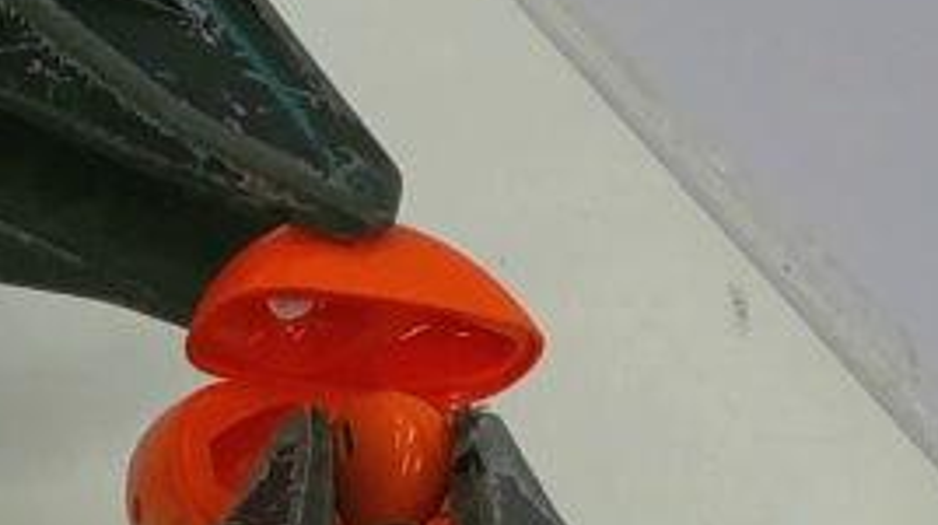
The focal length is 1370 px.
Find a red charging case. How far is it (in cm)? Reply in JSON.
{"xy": [313, 323], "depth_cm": 16.1}
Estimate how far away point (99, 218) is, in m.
0.169
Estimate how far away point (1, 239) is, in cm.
16.8
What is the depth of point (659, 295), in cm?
58.3
